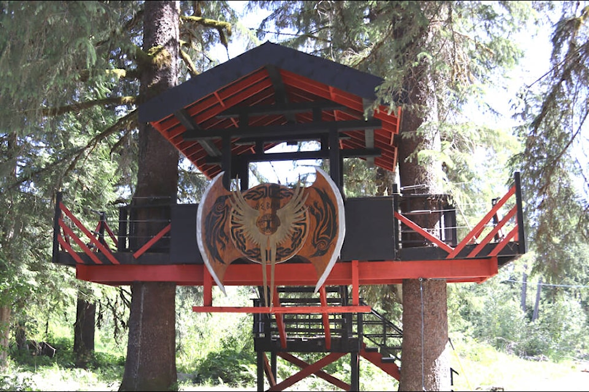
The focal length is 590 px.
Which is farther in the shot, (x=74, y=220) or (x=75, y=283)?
(x=75, y=283)

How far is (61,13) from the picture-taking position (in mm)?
7789

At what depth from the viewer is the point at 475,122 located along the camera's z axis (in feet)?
30.1

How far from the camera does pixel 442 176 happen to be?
396 inches

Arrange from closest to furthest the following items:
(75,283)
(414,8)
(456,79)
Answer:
(414,8) → (456,79) → (75,283)

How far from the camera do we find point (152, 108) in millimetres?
8875

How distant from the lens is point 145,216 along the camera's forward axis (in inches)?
410

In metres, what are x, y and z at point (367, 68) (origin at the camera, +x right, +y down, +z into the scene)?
(1.33, -2.35, 10.78)

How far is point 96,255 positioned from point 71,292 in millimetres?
4634

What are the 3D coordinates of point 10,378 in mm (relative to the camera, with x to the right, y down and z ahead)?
(-5369, 3453, 11125)

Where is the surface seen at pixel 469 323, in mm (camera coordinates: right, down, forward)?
(8276, 6044, 27781)

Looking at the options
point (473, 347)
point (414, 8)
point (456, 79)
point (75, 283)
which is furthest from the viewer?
point (473, 347)

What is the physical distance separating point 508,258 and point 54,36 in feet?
23.8

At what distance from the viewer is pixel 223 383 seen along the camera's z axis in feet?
40.8

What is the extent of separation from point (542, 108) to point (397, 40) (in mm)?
3068

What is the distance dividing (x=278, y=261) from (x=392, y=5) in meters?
3.80

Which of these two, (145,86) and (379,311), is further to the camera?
(379,311)

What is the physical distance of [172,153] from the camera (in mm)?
11125

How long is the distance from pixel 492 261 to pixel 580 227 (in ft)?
5.47

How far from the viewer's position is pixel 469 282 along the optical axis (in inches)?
417

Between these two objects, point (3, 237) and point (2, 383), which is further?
point (3, 237)

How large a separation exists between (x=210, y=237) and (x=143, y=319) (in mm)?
2550

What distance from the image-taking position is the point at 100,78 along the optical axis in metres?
9.42
